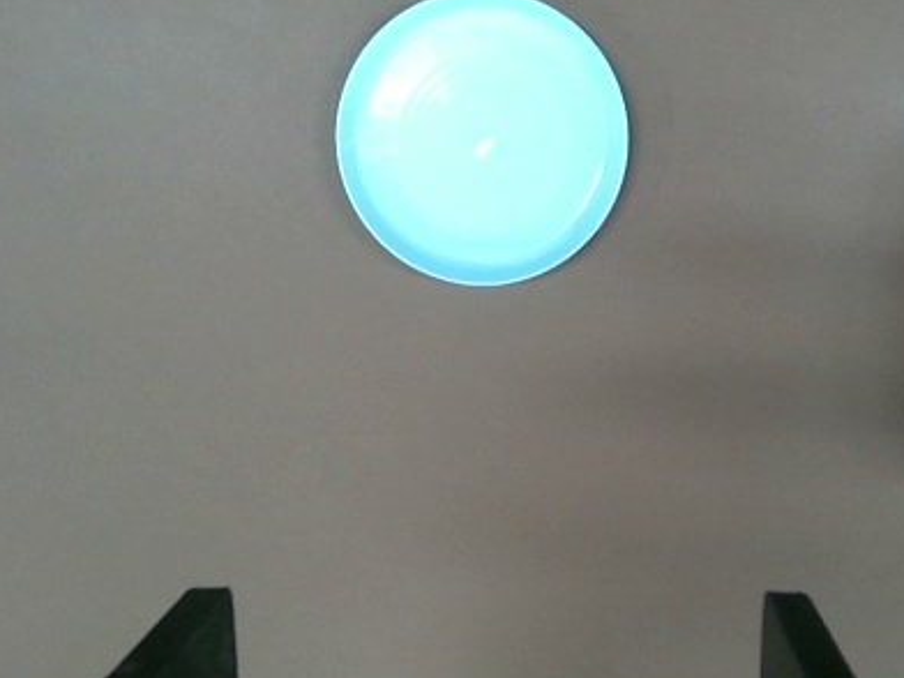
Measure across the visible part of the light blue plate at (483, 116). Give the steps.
True size ≈ 18.5 cm
Edges: (337, 137), (628, 137)
Size in the image = 628 - 337 = 291 px
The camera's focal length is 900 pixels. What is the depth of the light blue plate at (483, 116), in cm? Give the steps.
Depth = focal length * true size / size in the image = 900 * 18.5 / 291 = 57.2 cm
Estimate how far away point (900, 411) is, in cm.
62.6
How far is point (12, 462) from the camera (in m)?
0.616
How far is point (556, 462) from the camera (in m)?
0.626
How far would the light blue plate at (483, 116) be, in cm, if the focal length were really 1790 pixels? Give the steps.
Depth = focal length * true size / size in the image = 1790 * 18.5 / 291 = 113.8 cm
